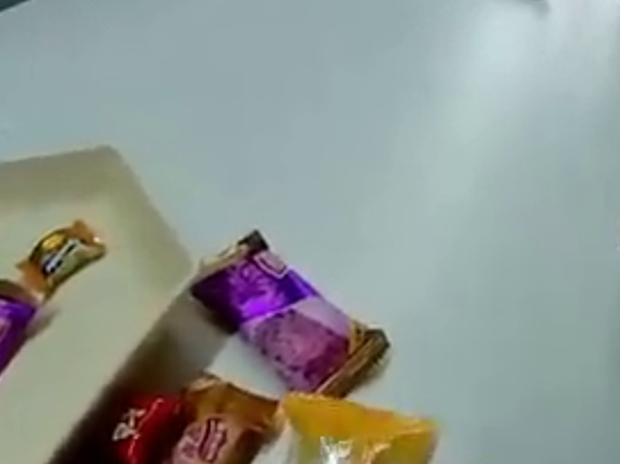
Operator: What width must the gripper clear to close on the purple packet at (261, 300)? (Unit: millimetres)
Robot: 31 millimetres
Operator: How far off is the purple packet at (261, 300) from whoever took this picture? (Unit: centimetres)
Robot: 18.8 centimetres
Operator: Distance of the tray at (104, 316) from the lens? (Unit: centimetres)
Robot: 19.3 centimetres
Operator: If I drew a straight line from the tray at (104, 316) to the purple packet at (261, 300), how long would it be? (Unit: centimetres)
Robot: 7.2 centimetres
